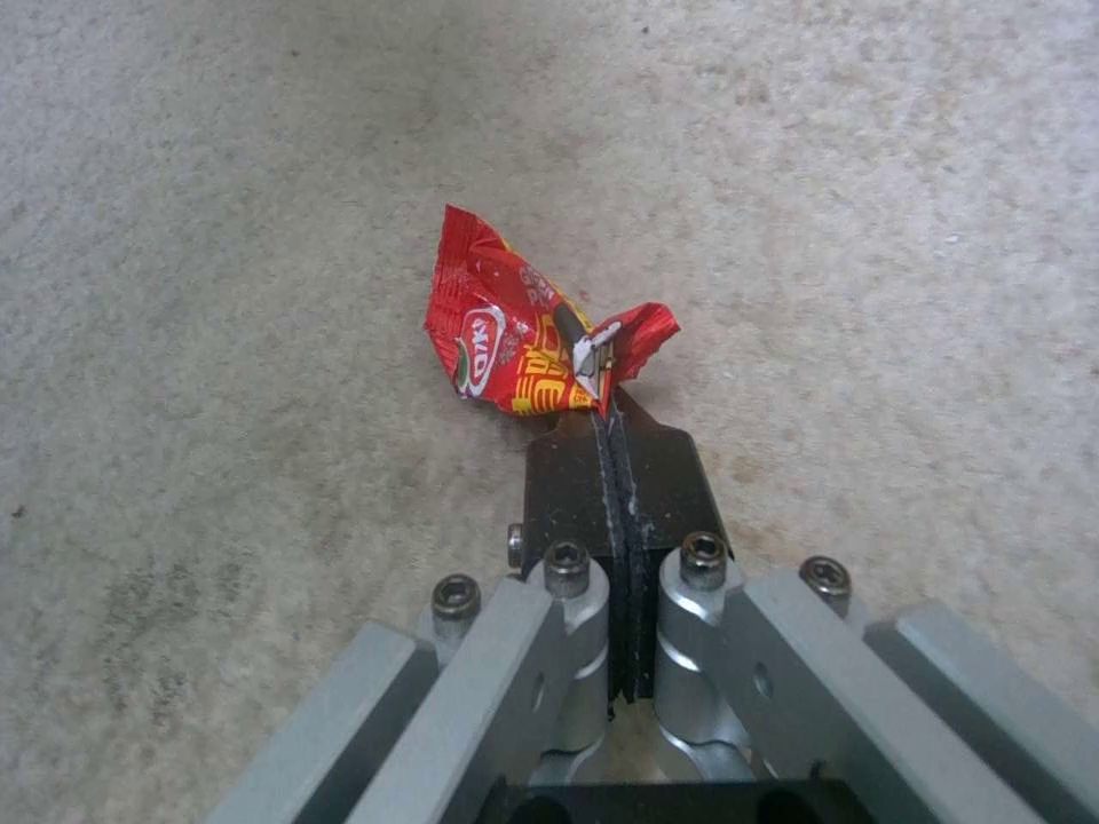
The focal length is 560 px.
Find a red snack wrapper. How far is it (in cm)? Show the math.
Pixel: (514, 343)
Edge pixels: (432, 288), (625, 381)
Size in pixels = √((625 − 432)² + (381 − 288)²) = 214 px
Physical size ≈ 5.0 cm
Depth = focal length × physical size / size in pixels = 560 × 5.0 / 214 = 13.1 cm
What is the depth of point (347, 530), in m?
0.12
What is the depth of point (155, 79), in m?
0.19
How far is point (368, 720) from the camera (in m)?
0.07
